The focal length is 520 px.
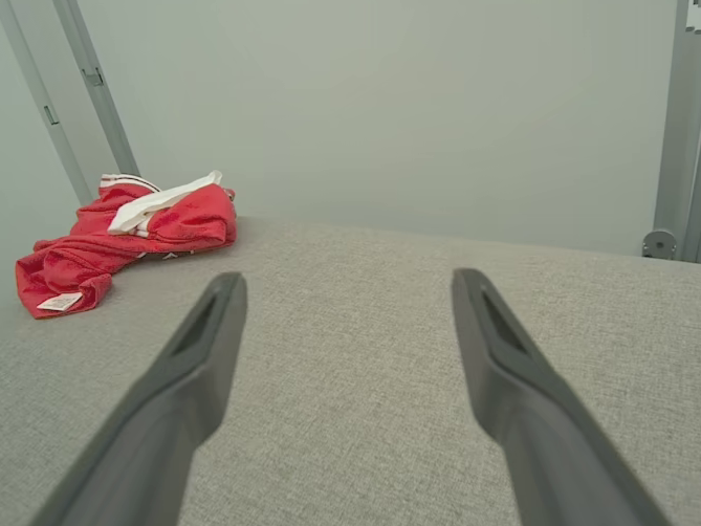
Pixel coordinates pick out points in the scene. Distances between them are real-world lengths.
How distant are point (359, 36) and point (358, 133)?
119 mm

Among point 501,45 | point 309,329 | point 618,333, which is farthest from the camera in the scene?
point 501,45

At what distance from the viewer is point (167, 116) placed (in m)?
0.840

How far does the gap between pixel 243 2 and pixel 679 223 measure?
0.595m

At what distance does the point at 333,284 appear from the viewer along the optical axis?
38.3 cm

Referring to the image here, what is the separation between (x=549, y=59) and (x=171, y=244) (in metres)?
0.406

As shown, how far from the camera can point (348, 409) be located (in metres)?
0.270

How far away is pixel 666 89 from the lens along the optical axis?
481 mm

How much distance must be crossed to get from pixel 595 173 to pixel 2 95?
835 mm

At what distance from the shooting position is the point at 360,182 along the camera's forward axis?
0.705 metres

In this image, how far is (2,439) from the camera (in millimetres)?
299

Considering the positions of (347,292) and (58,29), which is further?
(58,29)

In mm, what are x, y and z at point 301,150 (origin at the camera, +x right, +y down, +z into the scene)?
(-71, -161, 731)

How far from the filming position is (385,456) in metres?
0.241

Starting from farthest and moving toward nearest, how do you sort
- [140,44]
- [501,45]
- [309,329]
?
1. [140,44]
2. [501,45]
3. [309,329]

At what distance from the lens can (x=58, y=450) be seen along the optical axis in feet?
0.930

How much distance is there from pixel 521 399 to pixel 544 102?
0.521 m

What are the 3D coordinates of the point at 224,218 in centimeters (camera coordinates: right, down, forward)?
(-11.2, -3.9, 45.3)

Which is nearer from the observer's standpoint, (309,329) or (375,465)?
(375,465)

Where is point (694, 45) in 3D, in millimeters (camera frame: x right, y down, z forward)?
(305, -193, 456)

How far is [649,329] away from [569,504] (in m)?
0.261

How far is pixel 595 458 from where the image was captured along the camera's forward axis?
2.74 inches

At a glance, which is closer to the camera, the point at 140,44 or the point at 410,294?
the point at 410,294
